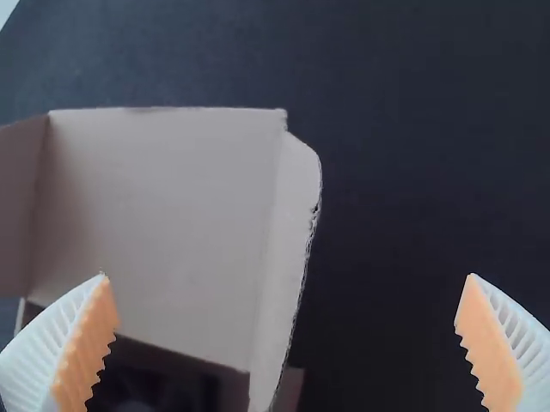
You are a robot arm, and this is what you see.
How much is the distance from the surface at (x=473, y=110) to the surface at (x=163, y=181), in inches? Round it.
9 inches.
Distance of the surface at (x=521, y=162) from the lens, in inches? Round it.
12 inches.
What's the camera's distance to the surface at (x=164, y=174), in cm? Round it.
24 centimeters.
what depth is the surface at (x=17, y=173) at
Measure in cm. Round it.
25 centimeters.
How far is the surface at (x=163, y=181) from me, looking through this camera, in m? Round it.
0.24 meters.
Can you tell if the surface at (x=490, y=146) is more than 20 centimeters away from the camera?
Yep.
